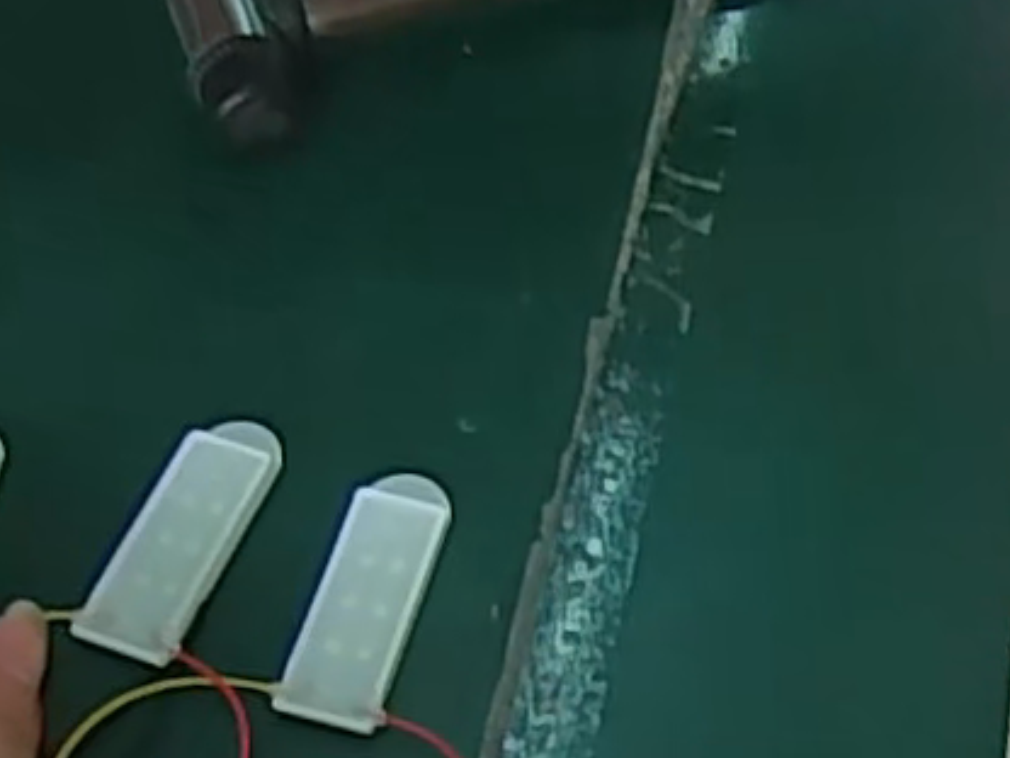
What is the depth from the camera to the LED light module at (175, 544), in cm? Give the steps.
Edge pixels: (257, 423), (115, 653)
Real span across the line of sight ~ 5.5 cm
Span in pixels = sqrt((257 - 115)**2 + (653 - 423)**2) = 270 px
Focal length ~ 1550 px
Depth = focal length * real span / span in pixels = 1550 * 5.5 / 270 = 31.6 cm
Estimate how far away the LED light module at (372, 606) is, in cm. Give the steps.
Edge pixels: (406, 474), (320, 726)
Real span across the line of sight ~ 5.4 cm
Span in pixels = sqrt((406 - 320)**2 + (726 - 474)**2) = 266 px
Depth = focal length * real span / span in pixels = 1550 * 5.4 / 266 = 31.5 cm
